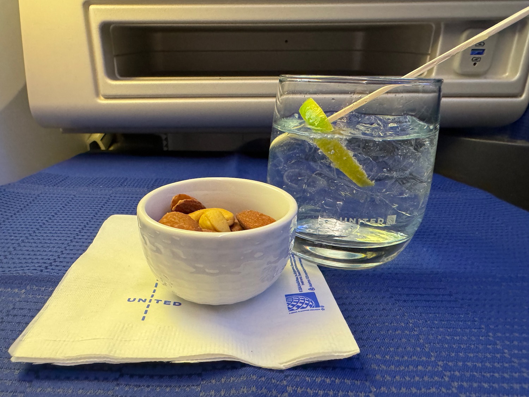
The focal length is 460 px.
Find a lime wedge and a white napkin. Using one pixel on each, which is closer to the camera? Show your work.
Lime wedge: pixel (333, 144), depth ~ 21.5 cm
White napkin: pixel (173, 323), depth ~ 18.4 cm
Depths: 18.4 < 21.5
Closer to the camera: white napkin
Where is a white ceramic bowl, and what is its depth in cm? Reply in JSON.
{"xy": [218, 251], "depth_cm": 17.4}
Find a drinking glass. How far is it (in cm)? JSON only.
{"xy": [356, 151], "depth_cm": 21.6}
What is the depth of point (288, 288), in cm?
20.7
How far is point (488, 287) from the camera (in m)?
0.224
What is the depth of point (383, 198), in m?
0.222
